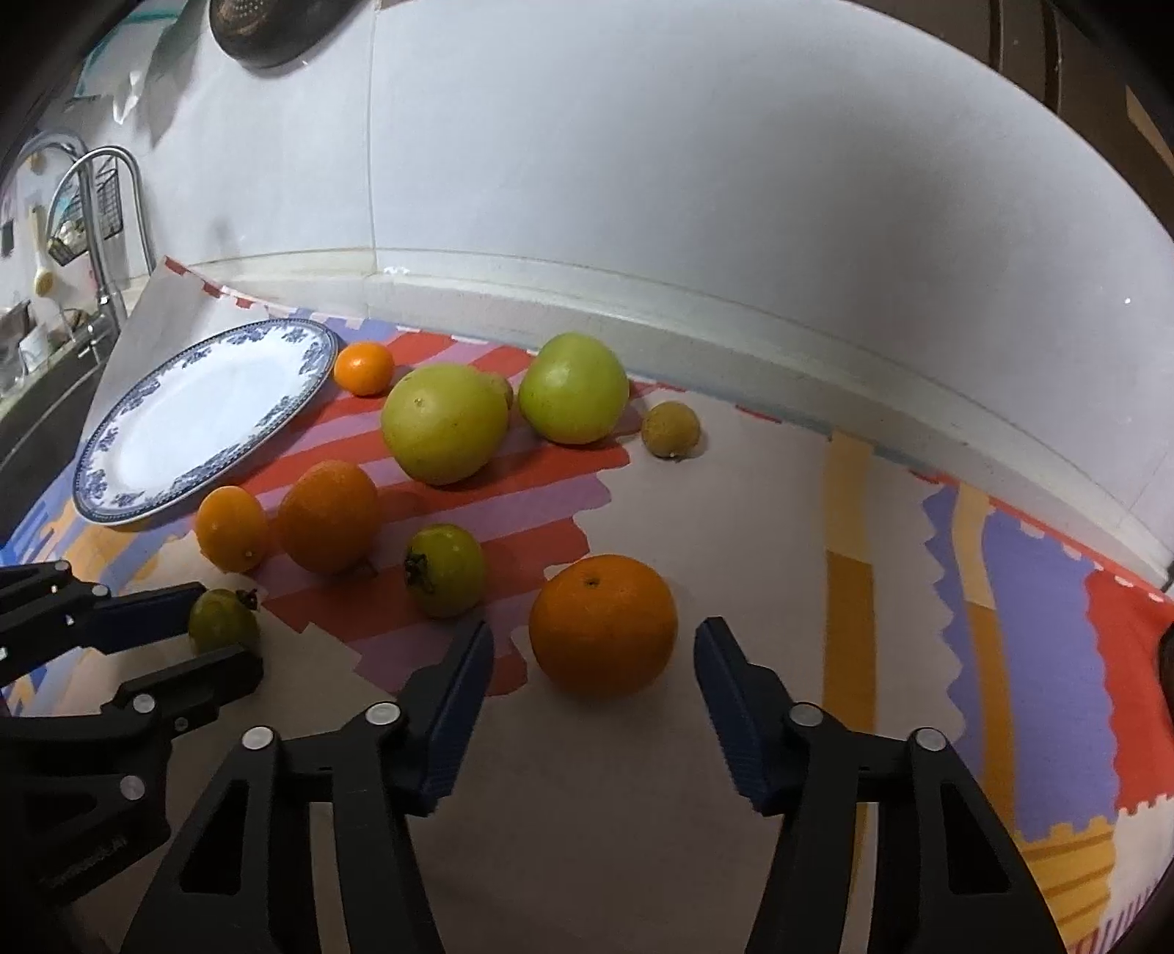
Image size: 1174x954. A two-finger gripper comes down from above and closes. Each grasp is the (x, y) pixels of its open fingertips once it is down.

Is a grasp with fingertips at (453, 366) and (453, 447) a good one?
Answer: No

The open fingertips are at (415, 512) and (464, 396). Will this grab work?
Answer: Yes

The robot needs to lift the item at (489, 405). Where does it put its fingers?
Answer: [[357, 456], [539, 433]]

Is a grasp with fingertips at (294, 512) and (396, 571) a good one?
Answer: Yes

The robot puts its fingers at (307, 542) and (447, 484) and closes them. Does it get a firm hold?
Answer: No

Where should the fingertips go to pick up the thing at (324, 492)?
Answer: [[271, 578], [410, 511]]

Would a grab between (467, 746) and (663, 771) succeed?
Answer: No

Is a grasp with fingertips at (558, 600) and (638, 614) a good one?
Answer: No

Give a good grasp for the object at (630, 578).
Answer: [[497, 623], [697, 667]]

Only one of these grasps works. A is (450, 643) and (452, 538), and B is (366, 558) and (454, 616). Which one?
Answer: A

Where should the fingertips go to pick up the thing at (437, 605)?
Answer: [[383, 605], [517, 568]]

